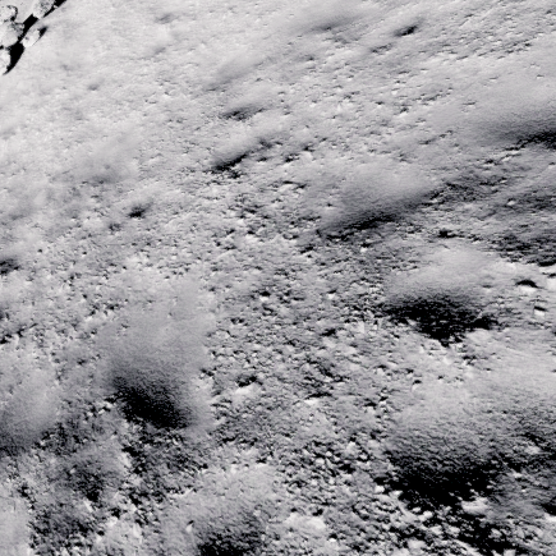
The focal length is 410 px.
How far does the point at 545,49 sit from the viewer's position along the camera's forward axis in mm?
4136

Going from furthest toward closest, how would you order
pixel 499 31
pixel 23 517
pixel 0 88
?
1. pixel 0 88
2. pixel 499 31
3. pixel 23 517

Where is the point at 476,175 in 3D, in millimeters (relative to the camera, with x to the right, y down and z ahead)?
(1634, -854, 3566)

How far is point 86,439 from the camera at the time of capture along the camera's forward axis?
349 cm

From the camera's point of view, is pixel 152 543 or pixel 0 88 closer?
pixel 152 543

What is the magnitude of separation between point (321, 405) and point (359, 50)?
15.5 feet

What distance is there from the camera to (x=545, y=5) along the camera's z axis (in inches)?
177

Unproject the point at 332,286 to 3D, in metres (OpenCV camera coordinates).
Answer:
(0.44, 0.07, 3.44)

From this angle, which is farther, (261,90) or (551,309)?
(261,90)

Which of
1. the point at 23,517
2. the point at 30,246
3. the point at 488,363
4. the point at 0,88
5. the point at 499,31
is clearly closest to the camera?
the point at 488,363

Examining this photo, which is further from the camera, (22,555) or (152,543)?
(22,555)

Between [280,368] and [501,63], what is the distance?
12.4 feet

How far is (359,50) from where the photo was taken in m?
5.44

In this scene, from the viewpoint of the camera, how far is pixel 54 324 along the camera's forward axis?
4671 mm

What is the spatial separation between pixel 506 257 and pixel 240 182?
294cm

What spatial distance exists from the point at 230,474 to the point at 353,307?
1.50 m

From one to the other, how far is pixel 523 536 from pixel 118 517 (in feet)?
8.33

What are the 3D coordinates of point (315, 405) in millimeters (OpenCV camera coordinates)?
(242, 881, 2861)

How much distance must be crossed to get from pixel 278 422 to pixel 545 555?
153 centimetres

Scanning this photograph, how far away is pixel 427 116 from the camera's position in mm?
4290

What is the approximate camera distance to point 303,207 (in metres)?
4.23

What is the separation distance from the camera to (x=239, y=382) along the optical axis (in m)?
3.22

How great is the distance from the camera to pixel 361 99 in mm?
4888
